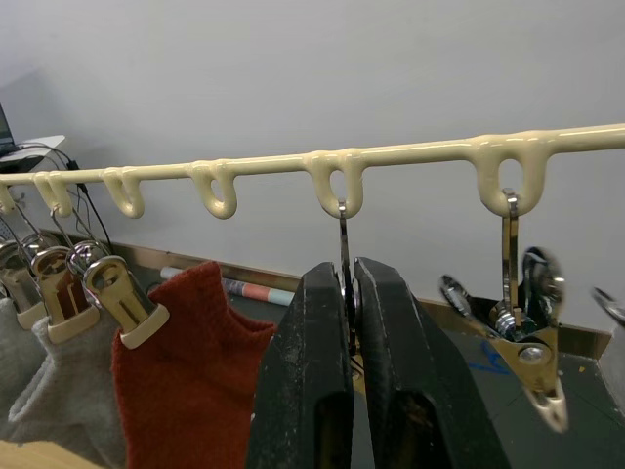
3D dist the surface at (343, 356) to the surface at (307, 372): 0.3 inches
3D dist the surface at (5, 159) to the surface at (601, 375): 58.8 inches
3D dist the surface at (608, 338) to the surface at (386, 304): 41.5 inches
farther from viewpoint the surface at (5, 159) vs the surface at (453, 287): the surface at (5, 159)
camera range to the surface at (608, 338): 33.8 inches
